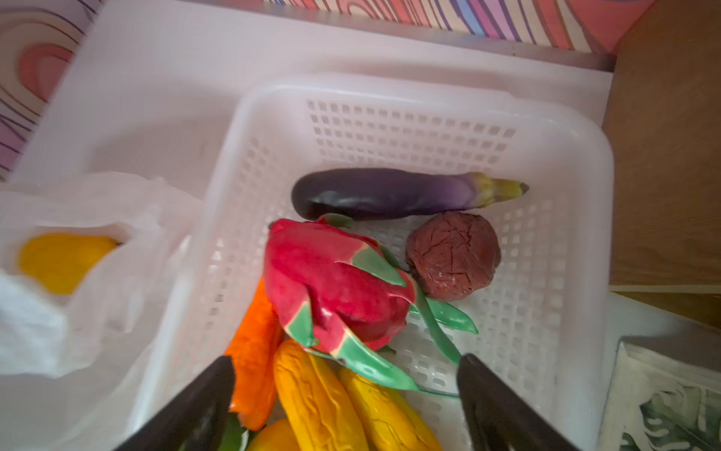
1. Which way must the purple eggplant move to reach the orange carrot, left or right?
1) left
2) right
1)
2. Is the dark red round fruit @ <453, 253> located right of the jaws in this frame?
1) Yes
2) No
1)
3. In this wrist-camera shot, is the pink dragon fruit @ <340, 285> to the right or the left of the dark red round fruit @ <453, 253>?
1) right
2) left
2)
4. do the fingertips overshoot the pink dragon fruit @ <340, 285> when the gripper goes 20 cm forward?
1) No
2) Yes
2)
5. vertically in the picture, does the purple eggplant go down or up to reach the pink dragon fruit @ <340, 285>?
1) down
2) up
1)
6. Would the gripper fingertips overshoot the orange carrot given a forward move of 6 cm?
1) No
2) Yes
1)
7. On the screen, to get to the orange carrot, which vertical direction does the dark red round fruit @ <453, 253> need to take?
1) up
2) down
2)
